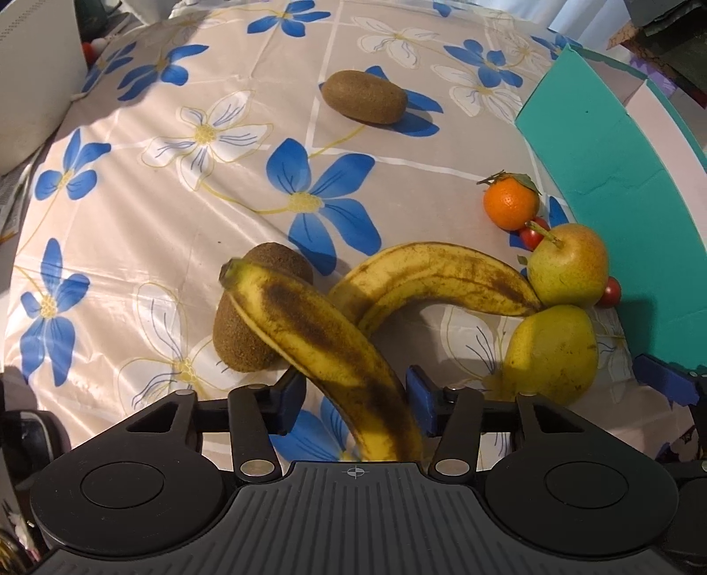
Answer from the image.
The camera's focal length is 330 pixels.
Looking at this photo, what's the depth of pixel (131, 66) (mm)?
247 mm
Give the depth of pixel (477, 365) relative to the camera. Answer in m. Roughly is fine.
0.20 m
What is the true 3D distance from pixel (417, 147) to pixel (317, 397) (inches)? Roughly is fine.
8 in
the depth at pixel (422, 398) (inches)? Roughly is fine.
4 in
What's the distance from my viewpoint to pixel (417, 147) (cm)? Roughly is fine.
24 cm
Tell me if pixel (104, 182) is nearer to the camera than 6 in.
no
